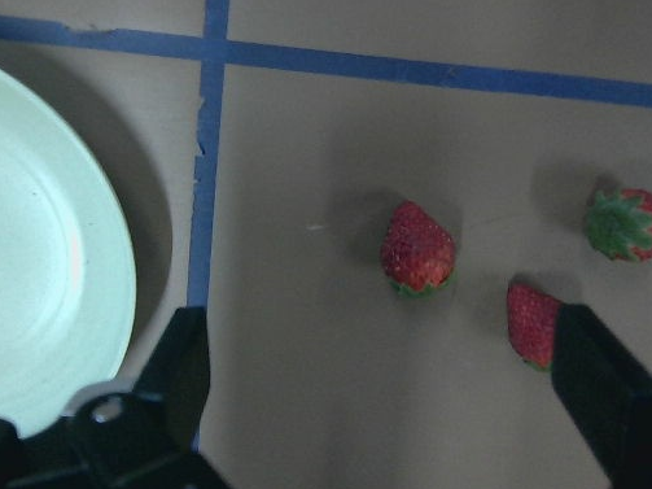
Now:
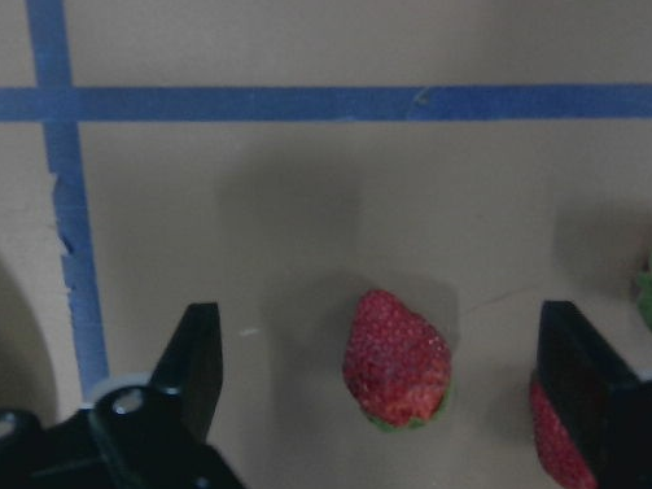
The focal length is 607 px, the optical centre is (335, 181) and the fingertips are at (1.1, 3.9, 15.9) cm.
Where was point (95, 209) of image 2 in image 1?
[225, 125]
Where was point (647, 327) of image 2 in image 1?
[591, 245]
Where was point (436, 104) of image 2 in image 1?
[461, 77]
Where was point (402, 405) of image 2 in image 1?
[421, 272]
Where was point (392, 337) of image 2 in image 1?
[417, 228]
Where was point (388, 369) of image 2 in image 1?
[414, 246]
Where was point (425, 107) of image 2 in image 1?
[454, 78]
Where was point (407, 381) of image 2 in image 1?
[426, 255]
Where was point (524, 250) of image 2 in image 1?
[511, 187]
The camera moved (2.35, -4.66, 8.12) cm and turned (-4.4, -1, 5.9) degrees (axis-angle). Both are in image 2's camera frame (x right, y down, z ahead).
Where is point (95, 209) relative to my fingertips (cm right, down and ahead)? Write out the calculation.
Match in image 1: (225, 125)
Lens distortion: small
Corrected for the turn = (225, 125) rotated by (4.4, 1, -5.9) degrees = (227, 89)
Shift in x = 227 - 95 = 132 px
Pixels from centre = 227 - 335 = -108 px
Depth = (focal length · move right - pixels from centre · move ahead) / shift = (607 · 2.35 - (-108) · 8.12) / 132 = (1426.45 - (-876.96)) / 132 = 2303.41 / 132 = 17.5 cm
Right of the camera = (x - centre x) · depth / focal length = (95 - 335) · 17.5 / 607 = -6.9 cm
Down from the camera = (y - centre y) · depth / focal length = (209 - 181) · 17.5 / 607 = 0.8 cm
From the fingertips = (right, down, depth) - fingertips = (-6.9, 0.8, 17.5) - (1.1, 3.9, 15.9) = (-8.0, -3.1, 1.6) cm
Between the fingers? no
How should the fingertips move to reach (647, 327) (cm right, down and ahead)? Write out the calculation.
Match in image 1: (591, 245)
Lens distortion: small
Corrected for the turn = (591, 245) rotated by (4.4, 1, -5.9) degrees = (606, 171)
Shift in y = 171 - 327 = -156 px
Pixels from centre = 171 - 181 = -10 px
Depth = (focal length · move down - pixels from centre · move ahead) / shift = (607 · (-4.66) - (-10) · 8.12) / (-156) = (-2828.62 - (-81.2)) / (-156) = -2747.42 / (-156) = 17.6 cm
Right of the camera = (x - centre x) · depth / focal length = (647 - 335) · 17.6 / 607 = 9.0 cm
Down from the camera = (y - centre y) · depth / focal length = (327 - 181) · 17.6 / 607 = 4.2 cm
From the fingertips = (right, down, depth) - fingertips = (9.0, 4.2, 17.6) - (1.1, 3.9, 15.9) = (7.9, 0.3, 1.7) cm
Between the fingers? no
